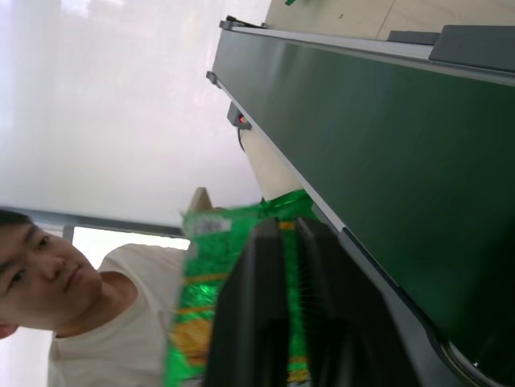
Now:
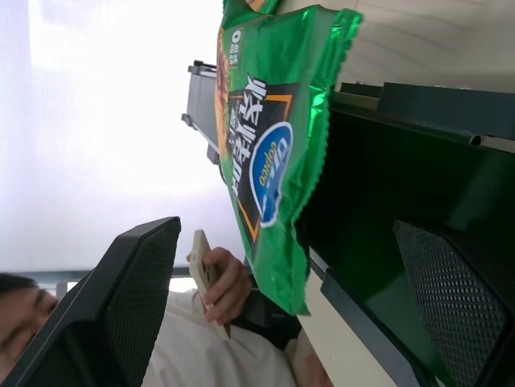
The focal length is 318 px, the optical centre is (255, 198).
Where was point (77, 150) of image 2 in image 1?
[97, 95]
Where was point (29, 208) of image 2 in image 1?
[44, 147]
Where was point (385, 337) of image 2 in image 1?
[396, 302]
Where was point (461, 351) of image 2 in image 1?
on the gripper
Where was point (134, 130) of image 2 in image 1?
[156, 83]
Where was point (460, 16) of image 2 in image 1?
out of view
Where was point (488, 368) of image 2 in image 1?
on the gripper
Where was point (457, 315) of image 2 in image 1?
on the gripper
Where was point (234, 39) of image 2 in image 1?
out of view
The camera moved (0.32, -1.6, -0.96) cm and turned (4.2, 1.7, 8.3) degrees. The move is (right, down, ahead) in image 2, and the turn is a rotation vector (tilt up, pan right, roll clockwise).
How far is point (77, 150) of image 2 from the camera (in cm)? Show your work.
Same point in image 1: (97, 95)
Lens distortion: small
Corrected for the turn = (97, 95) rotated by (-4.2, -1.7, -8.3) degrees = (76, 143)
Parallax in y = 143 − 150 = -7 px, too small to triangulate
Estimated depth ≈ 82.3 cm
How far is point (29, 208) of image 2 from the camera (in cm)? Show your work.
Same point in image 1: (44, 147)
Lens distortion: small
Corrected for the turn = (44, 147) rotated by (-4.2, -1.7, -8.3) degrees = (28, 202)
Parallax in y = 202 − 208 = -6 px, too small to triangulate
Estimated depth ≈ 84.3 cm
